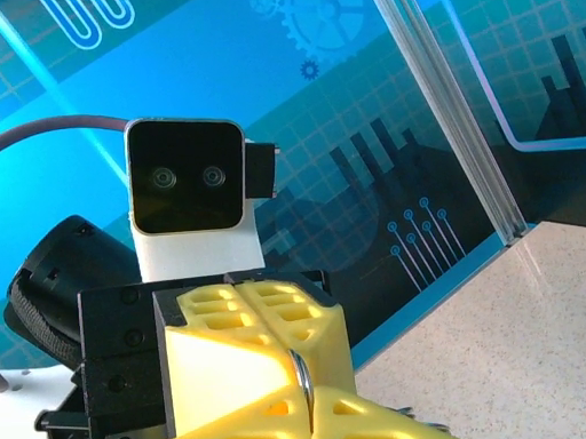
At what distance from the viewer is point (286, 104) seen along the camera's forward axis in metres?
0.71

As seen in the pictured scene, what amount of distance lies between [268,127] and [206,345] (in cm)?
63.0

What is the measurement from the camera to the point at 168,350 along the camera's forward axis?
0.11 m

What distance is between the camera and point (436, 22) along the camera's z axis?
2.314 ft

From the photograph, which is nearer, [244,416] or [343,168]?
[244,416]

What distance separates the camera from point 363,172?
758 mm

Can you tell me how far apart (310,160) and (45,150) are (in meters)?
0.39

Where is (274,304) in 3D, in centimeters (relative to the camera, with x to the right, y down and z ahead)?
(-0.6, 2.6, 13.4)

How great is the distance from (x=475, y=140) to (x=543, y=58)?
0.21 m

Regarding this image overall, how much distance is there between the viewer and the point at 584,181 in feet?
2.07

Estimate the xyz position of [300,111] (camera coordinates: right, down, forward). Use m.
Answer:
(0.012, -0.171, 0.722)

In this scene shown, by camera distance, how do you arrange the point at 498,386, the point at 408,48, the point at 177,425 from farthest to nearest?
1. the point at 408,48
2. the point at 498,386
3. the point at 177,425

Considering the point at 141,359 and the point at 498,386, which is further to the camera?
the point at 498,386

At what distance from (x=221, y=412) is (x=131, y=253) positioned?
0.541ft

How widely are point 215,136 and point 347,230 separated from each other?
1.980 ft

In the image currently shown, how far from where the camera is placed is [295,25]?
2.320ft

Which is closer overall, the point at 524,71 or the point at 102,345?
the point at 102,345

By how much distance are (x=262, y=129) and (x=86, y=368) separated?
0.59 meters

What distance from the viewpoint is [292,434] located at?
0.226 feet

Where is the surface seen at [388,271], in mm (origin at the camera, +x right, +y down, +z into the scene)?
(170, 93, 789)

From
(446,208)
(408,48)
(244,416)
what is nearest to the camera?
(244,416)

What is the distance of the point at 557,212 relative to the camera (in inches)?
28.16

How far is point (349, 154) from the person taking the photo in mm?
749
